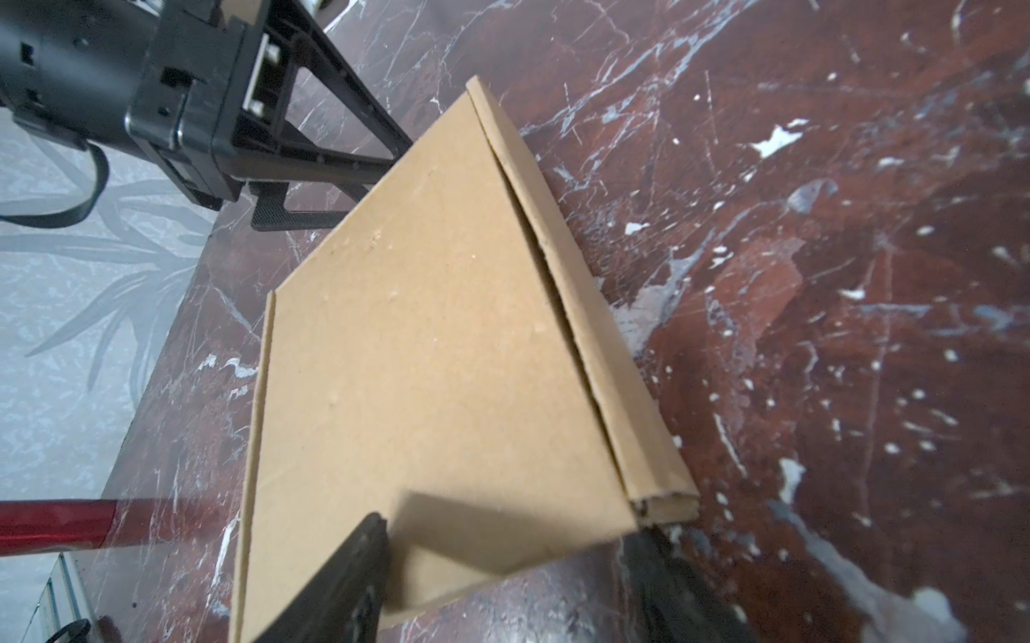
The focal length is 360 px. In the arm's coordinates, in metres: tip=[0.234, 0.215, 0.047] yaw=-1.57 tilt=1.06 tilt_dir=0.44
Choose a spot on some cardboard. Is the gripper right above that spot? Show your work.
Cardboard: at (456, 407)
Where the gripper would land: (497, 531)
Offset right in the picture ~ -0.008 m
Offset up in the picture ~ 0.030 m
Picture right, in the arm's axes = (cos(yaw), sin(yaw)) = (cos(-1.57), sin(-1.57)) = (0.001, -1.000)
Picture up, in the arm's axes = (-sin(yaw), cos(yaw)) = (1.000, 0.001)
Move = offset right * picture right + offset up * picture up = -0.008 * (0.001, -1.000) + 0.030 * (1.000, 0.001) = (0.030, 0.008) m
New position = tip + move = (0.234, 0.215) + (0.030, 0.008) = (0.264, 0.223) m
Distance to move = sqrt(0.030**2 + 0.008**2) = 0.031 m
Lined up (within 0.02 m)? 0.031 >= 0.02, so no
